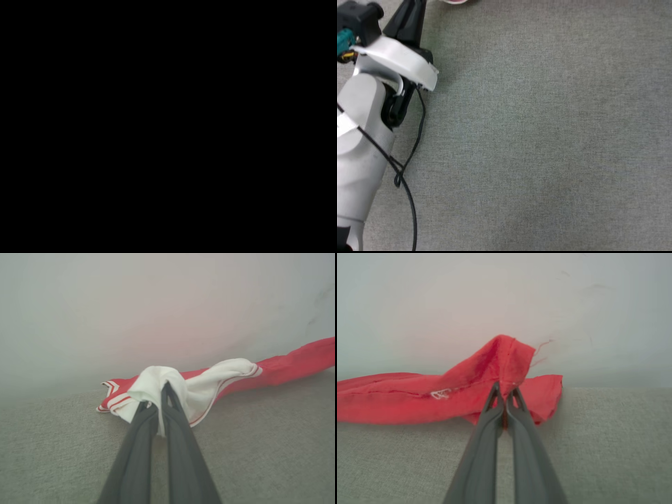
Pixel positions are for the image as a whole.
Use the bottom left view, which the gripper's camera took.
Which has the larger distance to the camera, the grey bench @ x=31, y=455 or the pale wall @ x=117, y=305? the pale wall
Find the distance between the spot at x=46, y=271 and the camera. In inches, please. 9.9 in
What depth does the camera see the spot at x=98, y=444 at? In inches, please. 6.5 in
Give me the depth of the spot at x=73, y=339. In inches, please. 12.7 in
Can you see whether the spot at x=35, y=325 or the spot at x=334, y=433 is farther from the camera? the spot at x=35, y=325
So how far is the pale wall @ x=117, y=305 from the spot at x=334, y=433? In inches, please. 14.8 in
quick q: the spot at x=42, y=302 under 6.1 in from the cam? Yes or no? no
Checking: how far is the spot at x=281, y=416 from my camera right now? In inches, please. 8.4 in
